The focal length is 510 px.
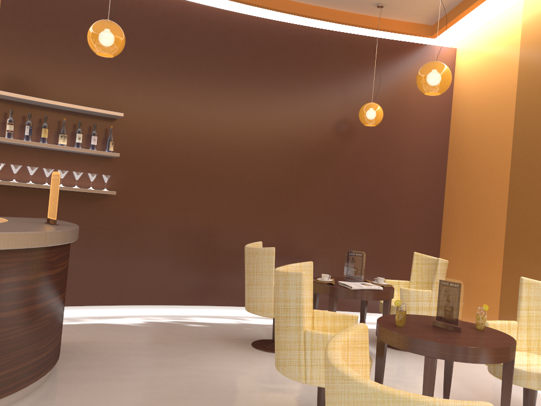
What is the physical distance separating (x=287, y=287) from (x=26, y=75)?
3.89 m

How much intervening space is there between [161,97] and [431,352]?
4356 mm

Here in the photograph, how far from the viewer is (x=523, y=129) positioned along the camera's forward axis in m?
5.27

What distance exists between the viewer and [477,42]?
6.40 m

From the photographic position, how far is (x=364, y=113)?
20.1 feet

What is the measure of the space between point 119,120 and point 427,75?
11.2 ft

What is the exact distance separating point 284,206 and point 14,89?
335 centimetres

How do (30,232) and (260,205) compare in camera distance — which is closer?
(30,232)

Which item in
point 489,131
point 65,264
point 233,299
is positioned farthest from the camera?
point 233,299

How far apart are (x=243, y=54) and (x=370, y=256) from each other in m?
3.12

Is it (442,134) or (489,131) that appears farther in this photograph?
(442,134)

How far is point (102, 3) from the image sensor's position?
18.7 feet

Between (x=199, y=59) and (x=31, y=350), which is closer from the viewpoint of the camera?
(x=31, y=350)

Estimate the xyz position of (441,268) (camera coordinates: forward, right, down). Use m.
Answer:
(5.29, 1.78, 0.68)

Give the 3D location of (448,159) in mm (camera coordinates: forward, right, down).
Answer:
(6934, 2428, -592)

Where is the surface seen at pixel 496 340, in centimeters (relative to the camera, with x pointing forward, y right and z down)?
(316, 140, 86)

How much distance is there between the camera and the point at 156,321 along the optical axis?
5.70 metres

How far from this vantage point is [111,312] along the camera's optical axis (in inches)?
234

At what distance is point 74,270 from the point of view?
222 inches

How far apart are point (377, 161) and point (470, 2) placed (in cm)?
219

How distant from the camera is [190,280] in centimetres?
625

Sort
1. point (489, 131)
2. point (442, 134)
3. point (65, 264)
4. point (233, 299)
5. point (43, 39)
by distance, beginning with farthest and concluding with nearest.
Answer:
point (442, 134), point (233, 299), point (489, 131), point (43, 39), point (65, 264)

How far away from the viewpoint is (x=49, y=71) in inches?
213
